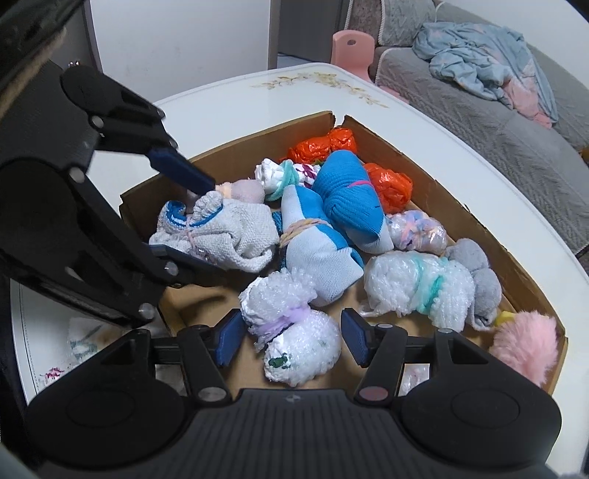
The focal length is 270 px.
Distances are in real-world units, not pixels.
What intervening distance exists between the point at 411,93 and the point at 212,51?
0.915 metres

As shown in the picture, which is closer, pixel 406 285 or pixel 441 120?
pixel 406 285

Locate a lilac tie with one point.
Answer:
[298,315]

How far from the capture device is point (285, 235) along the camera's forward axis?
0.585 ft

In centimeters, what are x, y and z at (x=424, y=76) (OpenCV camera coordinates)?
(52.6, -68.3, 83.8)

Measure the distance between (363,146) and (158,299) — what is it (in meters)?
0.233

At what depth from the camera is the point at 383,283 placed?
0.544ft

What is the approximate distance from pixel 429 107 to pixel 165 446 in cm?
119.5

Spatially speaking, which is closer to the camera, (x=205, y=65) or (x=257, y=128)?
(x=257, y=128)

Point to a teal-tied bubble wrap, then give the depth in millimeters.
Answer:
(419, 290), 167 millimeters

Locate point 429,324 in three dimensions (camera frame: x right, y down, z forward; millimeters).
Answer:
(105, 58, 186)

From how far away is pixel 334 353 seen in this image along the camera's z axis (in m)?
0.135

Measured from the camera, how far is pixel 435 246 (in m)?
0.195

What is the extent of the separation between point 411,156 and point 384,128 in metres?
0.065

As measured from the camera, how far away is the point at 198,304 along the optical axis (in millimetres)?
187

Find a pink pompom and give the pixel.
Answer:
(522, 346)

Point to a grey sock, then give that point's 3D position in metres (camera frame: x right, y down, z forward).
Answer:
[478, 276], at (0.136, 0.020, 0.167)

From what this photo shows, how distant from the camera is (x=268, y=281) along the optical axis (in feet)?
0.454

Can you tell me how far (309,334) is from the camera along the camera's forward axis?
0.433 feet

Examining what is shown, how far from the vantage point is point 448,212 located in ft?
0.695

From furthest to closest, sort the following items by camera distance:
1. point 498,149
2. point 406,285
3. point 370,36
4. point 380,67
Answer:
point 380,67 > point 370,36 > point 498,149 > point 406,285
